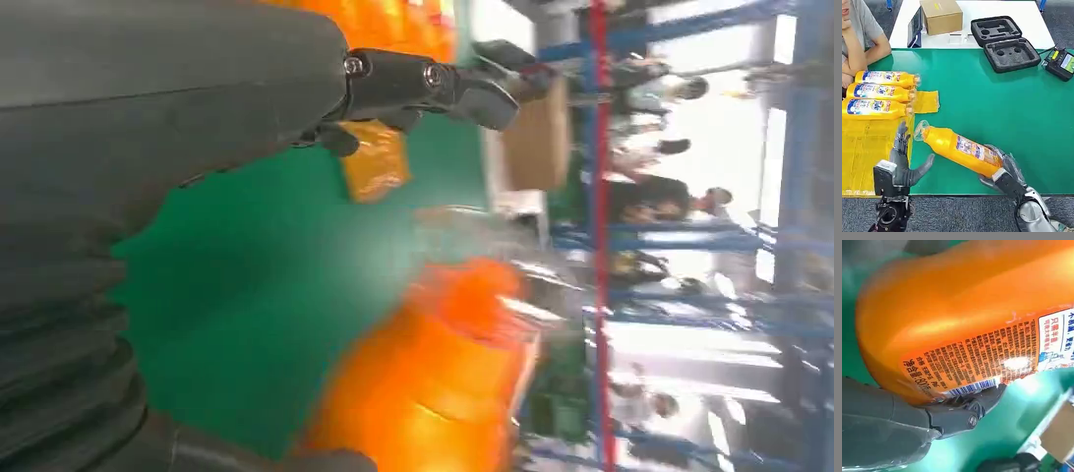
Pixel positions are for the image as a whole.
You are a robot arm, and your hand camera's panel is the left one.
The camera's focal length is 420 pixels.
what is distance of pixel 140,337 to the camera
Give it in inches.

I'd say 10.3 inches.

